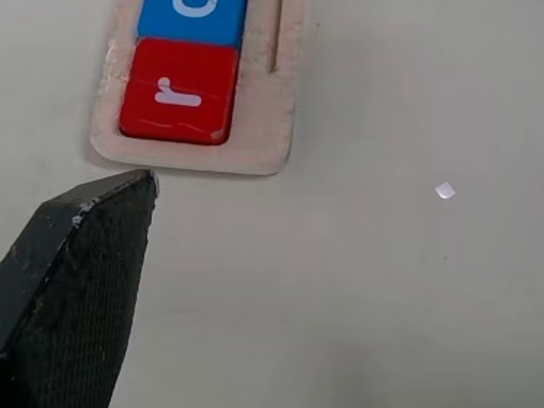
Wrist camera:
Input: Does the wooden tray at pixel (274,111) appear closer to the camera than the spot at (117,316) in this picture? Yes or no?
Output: no
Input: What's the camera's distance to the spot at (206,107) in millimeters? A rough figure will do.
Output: 173 mm
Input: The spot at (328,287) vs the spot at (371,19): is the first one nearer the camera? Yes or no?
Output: yes
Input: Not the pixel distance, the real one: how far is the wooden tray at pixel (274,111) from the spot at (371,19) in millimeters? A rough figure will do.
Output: 49 mm
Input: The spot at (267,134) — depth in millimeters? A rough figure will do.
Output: 177 mm
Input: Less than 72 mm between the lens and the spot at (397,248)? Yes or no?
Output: no
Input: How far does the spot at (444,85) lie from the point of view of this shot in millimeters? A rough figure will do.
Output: 184 mm
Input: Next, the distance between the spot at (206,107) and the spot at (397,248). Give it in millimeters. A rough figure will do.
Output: 70 mm
